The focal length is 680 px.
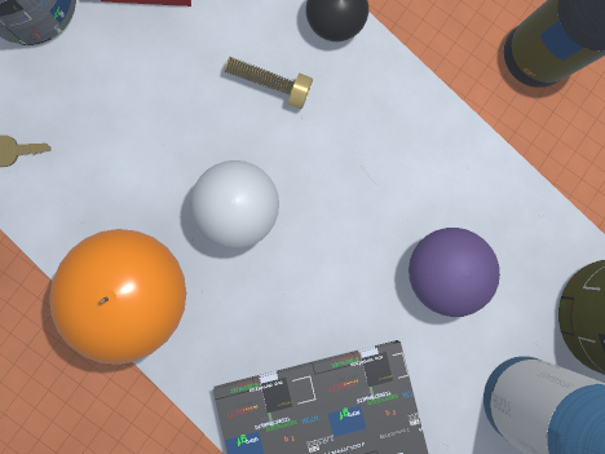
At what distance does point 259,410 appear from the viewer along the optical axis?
449 mm

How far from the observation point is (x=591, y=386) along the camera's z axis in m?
0.371

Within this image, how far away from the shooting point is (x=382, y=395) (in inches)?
17.92

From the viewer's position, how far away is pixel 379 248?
18.49 inches

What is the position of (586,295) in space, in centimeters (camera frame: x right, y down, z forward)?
(17.8, 4.2, 43.8)

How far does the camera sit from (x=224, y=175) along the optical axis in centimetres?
41.4

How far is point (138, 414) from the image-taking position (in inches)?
17.95

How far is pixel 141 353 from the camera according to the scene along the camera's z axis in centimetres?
40.4

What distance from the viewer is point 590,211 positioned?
0.482m

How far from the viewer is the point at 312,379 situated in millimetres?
452
